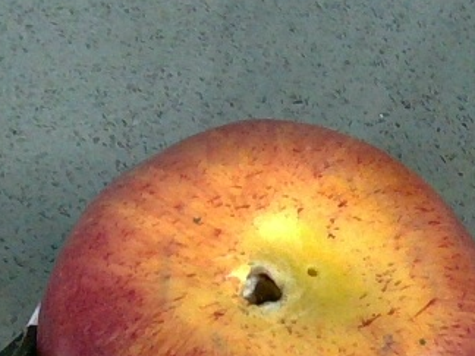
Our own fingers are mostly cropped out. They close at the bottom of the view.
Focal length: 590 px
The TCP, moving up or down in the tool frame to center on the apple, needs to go 0.8 inches up.
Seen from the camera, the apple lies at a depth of 2.8 inches.
